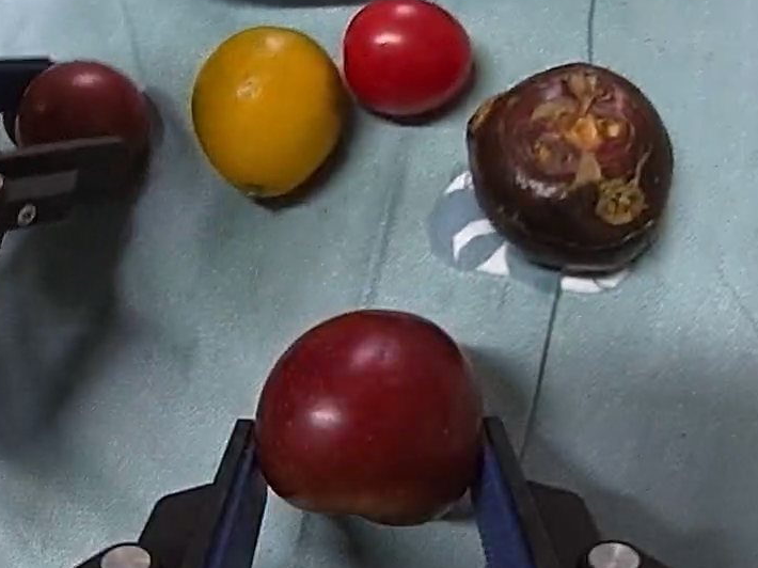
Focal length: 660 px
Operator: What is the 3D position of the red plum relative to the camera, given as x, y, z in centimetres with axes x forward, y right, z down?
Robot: (9.8, 0.0, 2.5)
